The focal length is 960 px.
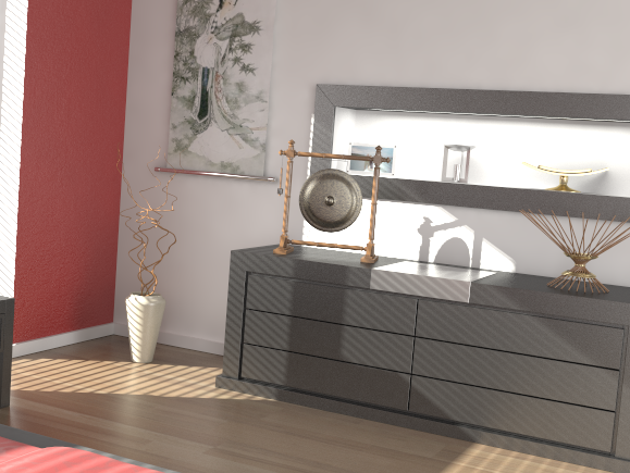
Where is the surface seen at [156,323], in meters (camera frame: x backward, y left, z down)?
(-4.50, 0.75, 0.41)

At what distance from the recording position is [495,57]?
13.8 ft

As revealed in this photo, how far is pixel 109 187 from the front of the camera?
497 centimetres

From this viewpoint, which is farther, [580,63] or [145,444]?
[580,63]

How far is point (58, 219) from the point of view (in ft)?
15.2

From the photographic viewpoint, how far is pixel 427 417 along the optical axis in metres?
3.86

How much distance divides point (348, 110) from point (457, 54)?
631 millimetres

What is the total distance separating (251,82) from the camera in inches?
184

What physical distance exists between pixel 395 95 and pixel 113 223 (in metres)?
1.66

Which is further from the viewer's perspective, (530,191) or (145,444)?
(530,191)

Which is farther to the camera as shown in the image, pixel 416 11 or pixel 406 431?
pixel 416 11

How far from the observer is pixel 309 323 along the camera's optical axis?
4023mm

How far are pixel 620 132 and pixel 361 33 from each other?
47.6 inches

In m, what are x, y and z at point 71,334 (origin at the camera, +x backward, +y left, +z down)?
(-4.78, 1.23, 0.49)

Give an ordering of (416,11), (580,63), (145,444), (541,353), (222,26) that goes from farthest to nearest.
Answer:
(222,26) → (416,11) → (580,63) → (541,353) → (145,444)

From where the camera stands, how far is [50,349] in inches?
182

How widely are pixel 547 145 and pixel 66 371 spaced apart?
93.3 inches

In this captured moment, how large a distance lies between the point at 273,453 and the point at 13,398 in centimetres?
112

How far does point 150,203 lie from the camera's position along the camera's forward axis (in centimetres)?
499

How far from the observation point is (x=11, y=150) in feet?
14.2

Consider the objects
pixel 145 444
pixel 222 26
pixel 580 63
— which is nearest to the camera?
pixel 145 444

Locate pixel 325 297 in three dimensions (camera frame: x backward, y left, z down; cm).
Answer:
(-399, -4, 25)

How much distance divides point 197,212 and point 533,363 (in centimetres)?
195
